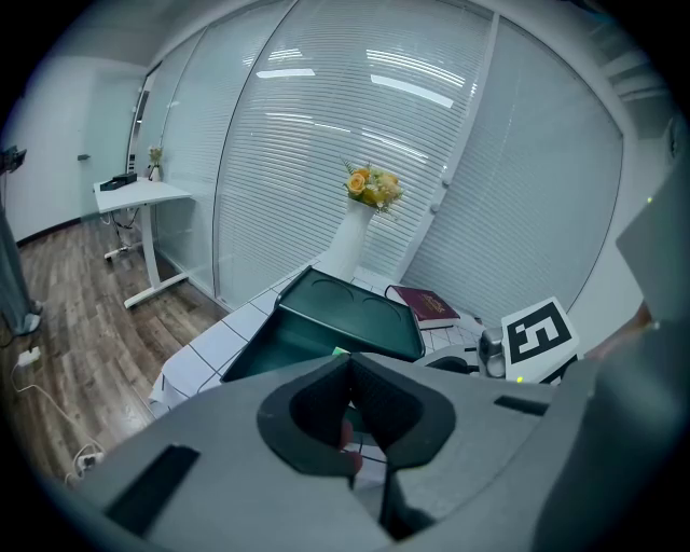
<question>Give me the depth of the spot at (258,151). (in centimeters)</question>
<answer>It's 62.0 cm away.</answer>
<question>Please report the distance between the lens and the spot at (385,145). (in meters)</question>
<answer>Roughly 0.512 m.</answer>
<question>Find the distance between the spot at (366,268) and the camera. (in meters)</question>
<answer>That's 0.675 m.</answer>
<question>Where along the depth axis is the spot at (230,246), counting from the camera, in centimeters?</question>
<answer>86.8 cm or so.</answer>
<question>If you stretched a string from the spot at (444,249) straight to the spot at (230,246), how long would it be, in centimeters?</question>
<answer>Around 114.7 cm, point to point.</answer>
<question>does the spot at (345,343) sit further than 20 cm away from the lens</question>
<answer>yep</answer>
